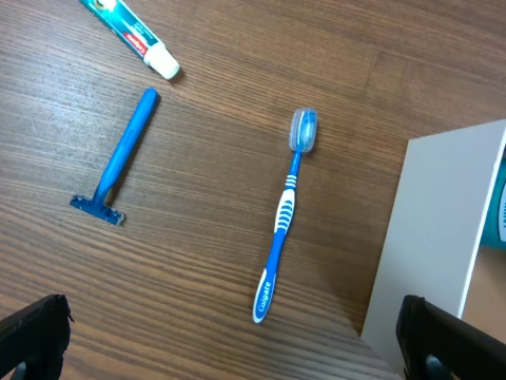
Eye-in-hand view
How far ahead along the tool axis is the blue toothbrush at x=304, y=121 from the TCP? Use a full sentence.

Depth-wise, along the approach, the blue toothbrush at x=304, y=121 lies in front of the fingers by 0.203 m.

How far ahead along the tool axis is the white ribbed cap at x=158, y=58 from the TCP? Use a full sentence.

Depth-wise, along the approach, the white ribbed cap at x=158, y=58 lies in front of the fingers by 0.216 m.

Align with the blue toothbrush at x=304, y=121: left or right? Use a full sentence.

The lateral correction needed for the blue toothbrush at x=304, y=121 is to the right.

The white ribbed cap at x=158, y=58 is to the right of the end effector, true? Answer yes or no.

no

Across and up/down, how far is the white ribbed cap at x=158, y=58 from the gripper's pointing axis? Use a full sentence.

The in-plane displacement from the gripper axis to the white ribbed cap at x=158, y=58 amounts to 0.060 m to the left and 0.047 m up.

